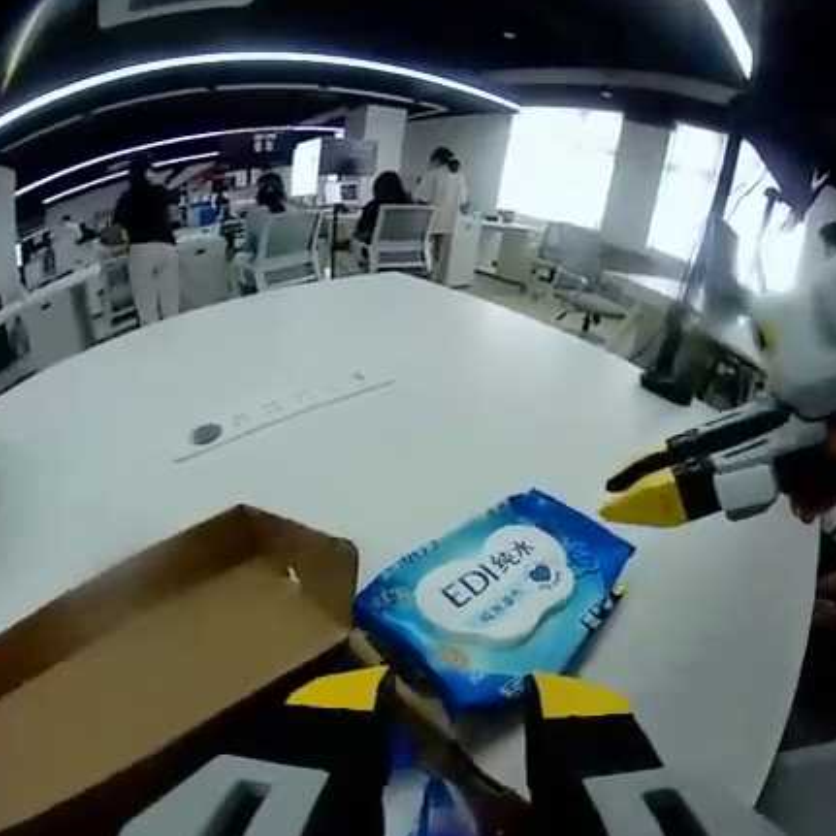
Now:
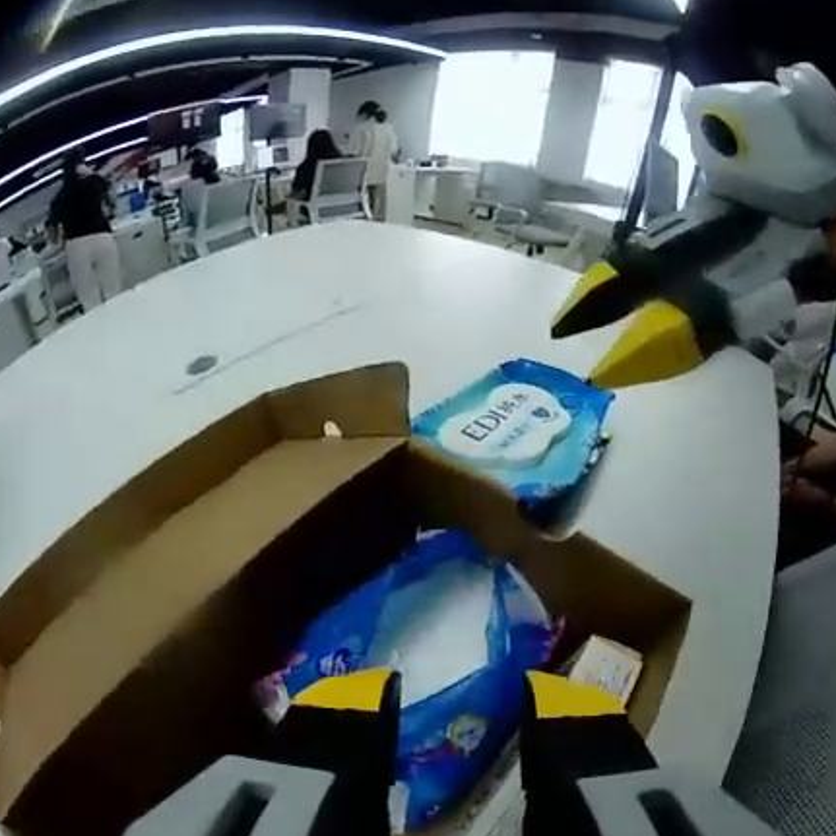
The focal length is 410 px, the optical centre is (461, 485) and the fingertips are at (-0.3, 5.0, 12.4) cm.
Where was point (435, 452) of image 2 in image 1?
[381, 650]
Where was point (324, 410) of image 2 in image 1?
[289, 554]
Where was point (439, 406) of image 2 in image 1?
[424, 550]
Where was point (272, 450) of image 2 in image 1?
[247, 567]
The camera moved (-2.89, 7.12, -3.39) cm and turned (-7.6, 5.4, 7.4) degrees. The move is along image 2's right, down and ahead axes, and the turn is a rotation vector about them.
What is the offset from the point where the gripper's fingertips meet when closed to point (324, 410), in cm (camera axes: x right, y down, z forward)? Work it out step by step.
Match in image 1: (289, 554)
Lens distortion: too large to triangulate
Depth by eye ≈ 24.4 cm
Right of the camera ≈ -8.6 cm
Down from the camera ≈ -4.7 cm
From the fingertips = (right, down, depth) - fingertips = (-8.6, -4.7, 24.4) - (-0.3, 5.0, 12.4) = (-8.3, -9.7, 12.0) cm
Between the fingers? no
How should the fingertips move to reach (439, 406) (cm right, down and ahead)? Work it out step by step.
Match in image 1: (424, 550)
Lens distortion: small
With the camera's turn undone = (424, 550) rotated by (7.6, -5.4, -7.4) degrees = (391, 502)
Disparity in y = 502 - 406 = 96 px
Pixels from centre = 502 - 485 = 17 px
Depth = (focal length × move down - pixels from centre × move ahead) / disparity = (410 × 7.12 - 17 × (-3.39)) / 96 = (2919.2 - (-57.63)) / 96 = 2976.83 / 96 = 31.0 cm
Right of the camera = (x - centre x) × depth / focal length = (439 - 461) × 31.0 / 410 = -1.7 cm
Down from the camera = (y - centre y) × depth / focal length = (406 - 485) × 31.0 / 410 = -6.0 cm
From the fingertips = (right, down, depth) - fingertips = (-1.7, -6.0, 31.0) - (-0.3, 5.0, 12.4) = (-1.4, -11.0, 18.6) cm
Between the fingers? no
